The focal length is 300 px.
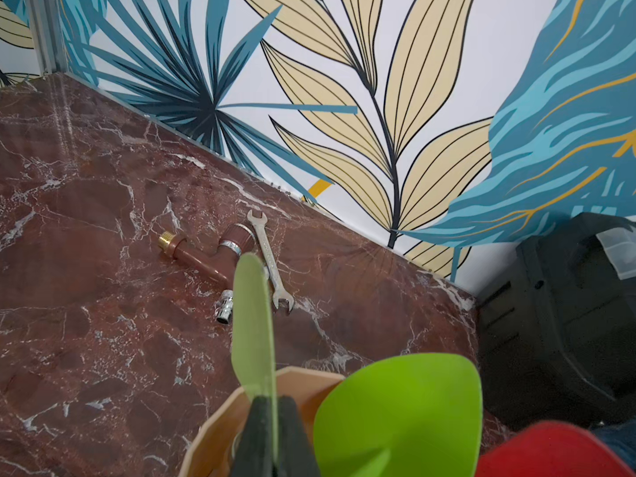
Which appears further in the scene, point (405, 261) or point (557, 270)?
point (405, 261)

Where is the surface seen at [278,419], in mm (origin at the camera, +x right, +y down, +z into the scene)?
(-11, 46, 80)

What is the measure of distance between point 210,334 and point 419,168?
1.139ft

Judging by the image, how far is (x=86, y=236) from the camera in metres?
0.290

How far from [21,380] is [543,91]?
1.854 feet

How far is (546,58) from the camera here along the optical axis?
36.1cm

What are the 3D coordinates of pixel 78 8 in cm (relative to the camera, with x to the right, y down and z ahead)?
(-38.1, -34.2, 42.4)

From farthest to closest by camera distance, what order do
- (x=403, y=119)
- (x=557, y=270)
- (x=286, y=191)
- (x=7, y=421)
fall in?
(x=286, y=191)
(x=403, y=119)
(x=557, y=270)
(x=7, y=421)

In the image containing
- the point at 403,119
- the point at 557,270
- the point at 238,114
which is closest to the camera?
the point at 557,270

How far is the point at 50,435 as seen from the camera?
7.30 inches

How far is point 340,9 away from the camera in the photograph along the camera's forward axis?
1.202 ft

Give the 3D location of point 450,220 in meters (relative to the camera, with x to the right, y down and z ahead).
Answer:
(0.190, -0.025, 0.481)

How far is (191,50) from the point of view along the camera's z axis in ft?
1.388

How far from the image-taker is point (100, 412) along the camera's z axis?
0.207 meters

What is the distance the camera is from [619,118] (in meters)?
0.378

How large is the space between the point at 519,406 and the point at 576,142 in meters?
0.284

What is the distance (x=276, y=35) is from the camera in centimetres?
39.2

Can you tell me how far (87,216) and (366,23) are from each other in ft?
1.273

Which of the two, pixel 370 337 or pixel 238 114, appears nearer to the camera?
pixel 370 337

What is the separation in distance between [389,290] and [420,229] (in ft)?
0.396

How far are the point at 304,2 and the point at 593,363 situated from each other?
448mm

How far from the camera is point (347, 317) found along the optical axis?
1.214 feet

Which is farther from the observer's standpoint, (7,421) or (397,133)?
(397,133)
